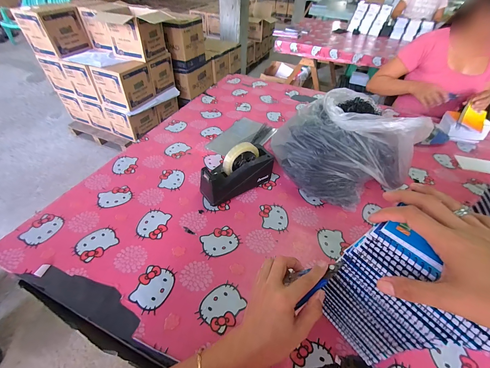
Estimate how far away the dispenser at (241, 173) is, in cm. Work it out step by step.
Endpoints: (200, 191), (273, 156)
True size ≈ 22.2 cm
Size in the image = sqrt((273 - 200)^2 + (191 - 156)^2) = 81 px
Focal length ≈ 230 px
Depth = focal length * true size / size in the image = 230 * 22.2 / 81 = 63.0 cm
